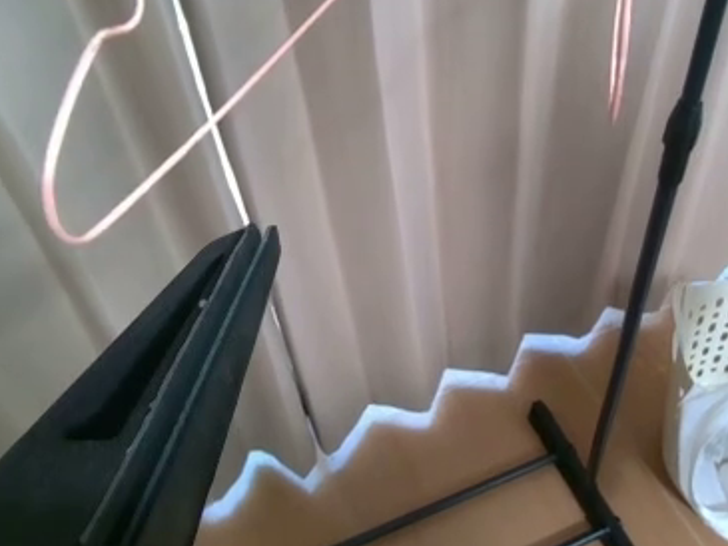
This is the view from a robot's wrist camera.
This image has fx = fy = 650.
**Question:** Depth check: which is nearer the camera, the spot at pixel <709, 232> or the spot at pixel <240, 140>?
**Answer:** the spot at pixel <240, 140>

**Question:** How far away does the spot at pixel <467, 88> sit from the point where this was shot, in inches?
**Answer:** 35.0 in

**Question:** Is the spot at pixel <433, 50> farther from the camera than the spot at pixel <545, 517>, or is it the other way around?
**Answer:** the spot at pixel <545, 517>

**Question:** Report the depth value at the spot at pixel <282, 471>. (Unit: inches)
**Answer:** 52.0 in

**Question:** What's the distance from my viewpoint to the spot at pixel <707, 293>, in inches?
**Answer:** 43.3 in

